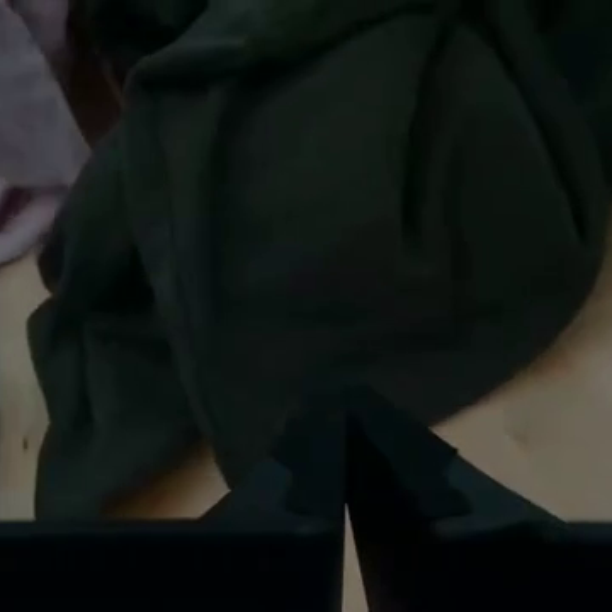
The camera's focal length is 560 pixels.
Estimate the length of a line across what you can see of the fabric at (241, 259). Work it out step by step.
Actual size ≈ 28.2 cm
Edge pixels: (39, 259), (600, 259)
Apparent size = 600 - 39 = 561 px
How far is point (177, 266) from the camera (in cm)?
27.2
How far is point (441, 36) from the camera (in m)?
0.269
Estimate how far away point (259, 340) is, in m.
0.267
